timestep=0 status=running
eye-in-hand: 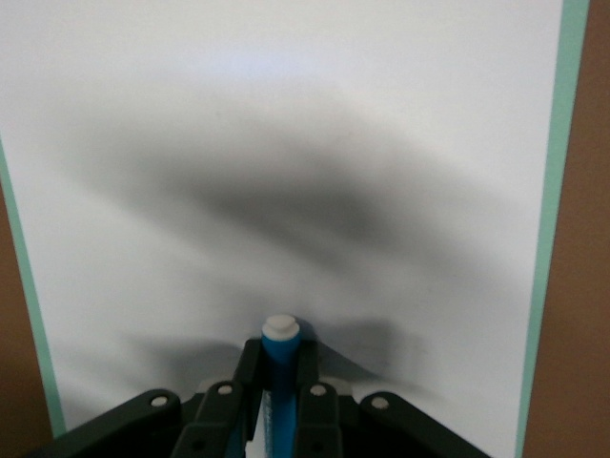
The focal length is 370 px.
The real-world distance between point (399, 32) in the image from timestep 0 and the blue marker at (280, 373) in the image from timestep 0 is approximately 13.8 centimetres.
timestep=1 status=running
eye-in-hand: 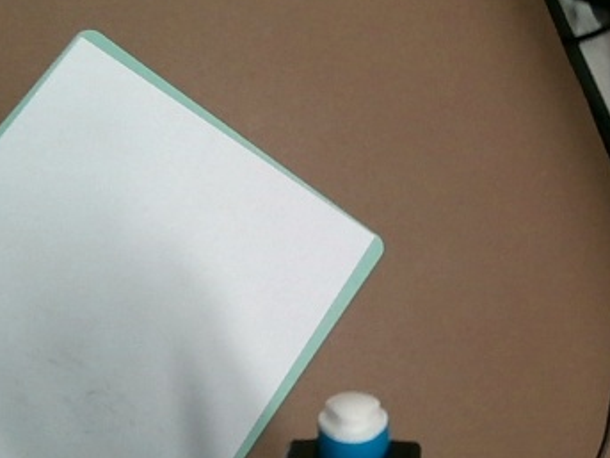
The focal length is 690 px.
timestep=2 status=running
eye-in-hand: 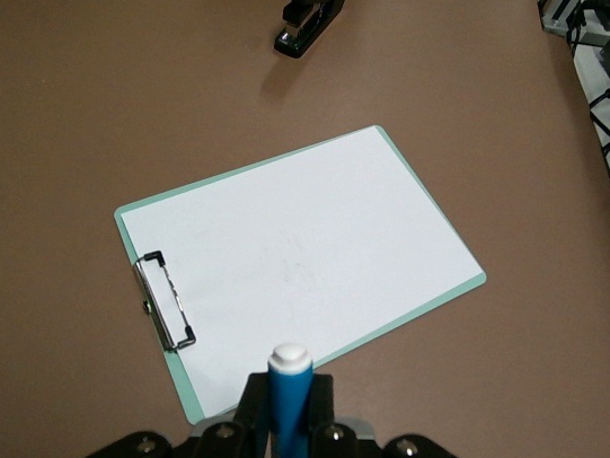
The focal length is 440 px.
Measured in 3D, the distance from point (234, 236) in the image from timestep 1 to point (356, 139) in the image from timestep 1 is 9.9 centimetres.
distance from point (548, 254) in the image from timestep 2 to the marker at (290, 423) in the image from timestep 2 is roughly 40.8 centimetres
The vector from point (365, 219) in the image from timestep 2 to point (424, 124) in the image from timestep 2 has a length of 16.3 centimetres.
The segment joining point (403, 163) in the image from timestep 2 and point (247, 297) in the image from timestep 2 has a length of 23.5 centimetres.
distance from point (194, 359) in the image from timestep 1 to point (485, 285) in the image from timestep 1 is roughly 18.9 centimetres
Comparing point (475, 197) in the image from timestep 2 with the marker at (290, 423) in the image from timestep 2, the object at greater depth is point (475, 197) in the image from timestep 2.
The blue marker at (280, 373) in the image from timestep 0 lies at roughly 15.0 centimetres from the camera.
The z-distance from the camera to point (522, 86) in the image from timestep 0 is 13.5 centimetres.
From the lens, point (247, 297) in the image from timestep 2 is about 39.8 centimetres away.
